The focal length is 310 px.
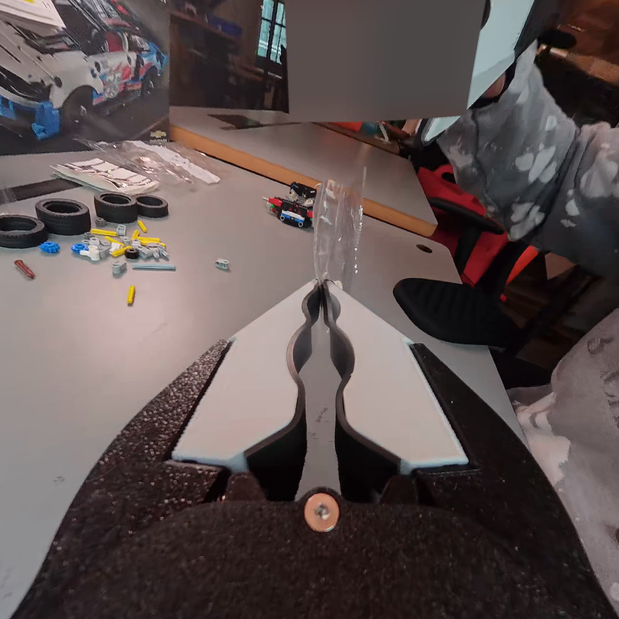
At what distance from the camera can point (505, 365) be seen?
0.440 meters

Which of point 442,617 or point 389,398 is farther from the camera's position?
point 389,398

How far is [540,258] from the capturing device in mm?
3016

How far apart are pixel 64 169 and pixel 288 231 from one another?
1.008ft

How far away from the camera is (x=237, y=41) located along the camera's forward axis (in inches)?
141.11

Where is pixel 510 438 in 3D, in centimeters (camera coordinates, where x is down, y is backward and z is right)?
(2.9, -6.5, 4.5)

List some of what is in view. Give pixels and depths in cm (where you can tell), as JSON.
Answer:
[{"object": "grey table", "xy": [58, 366], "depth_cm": 21.6}, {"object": "printed box", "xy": [70, 51], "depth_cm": 45.6}, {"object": "clear plastic bag", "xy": [338, 220]}]

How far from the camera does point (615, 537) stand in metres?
0.170

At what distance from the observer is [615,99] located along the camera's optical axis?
451.0cm

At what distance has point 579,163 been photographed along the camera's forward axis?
30.3 cm

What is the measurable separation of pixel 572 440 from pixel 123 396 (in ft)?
1.081

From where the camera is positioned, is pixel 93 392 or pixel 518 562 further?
pixel 93 392

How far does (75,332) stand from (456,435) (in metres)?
0.273

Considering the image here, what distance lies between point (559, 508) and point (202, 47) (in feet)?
13.945

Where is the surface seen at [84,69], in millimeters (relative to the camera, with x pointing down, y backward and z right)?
(-353, -480, -330)

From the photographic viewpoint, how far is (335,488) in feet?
0.640

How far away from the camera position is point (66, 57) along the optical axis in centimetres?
45.5

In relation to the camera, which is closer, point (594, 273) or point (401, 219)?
point (594, 273)
